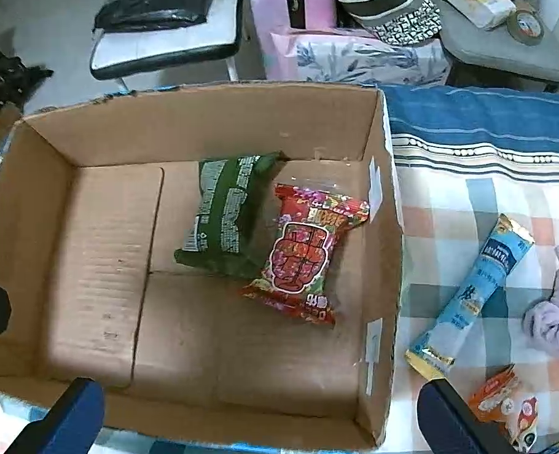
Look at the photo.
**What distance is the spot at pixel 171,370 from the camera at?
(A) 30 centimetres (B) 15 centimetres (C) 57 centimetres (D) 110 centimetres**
(A)

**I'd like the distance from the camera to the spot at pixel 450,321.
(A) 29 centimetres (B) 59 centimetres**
(A)

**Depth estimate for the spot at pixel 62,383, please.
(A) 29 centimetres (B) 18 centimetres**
(A)

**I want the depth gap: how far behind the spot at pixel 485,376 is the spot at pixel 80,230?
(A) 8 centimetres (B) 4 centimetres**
(A)

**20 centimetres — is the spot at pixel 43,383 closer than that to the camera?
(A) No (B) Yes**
(A)

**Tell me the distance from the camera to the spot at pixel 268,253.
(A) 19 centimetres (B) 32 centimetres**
(B)

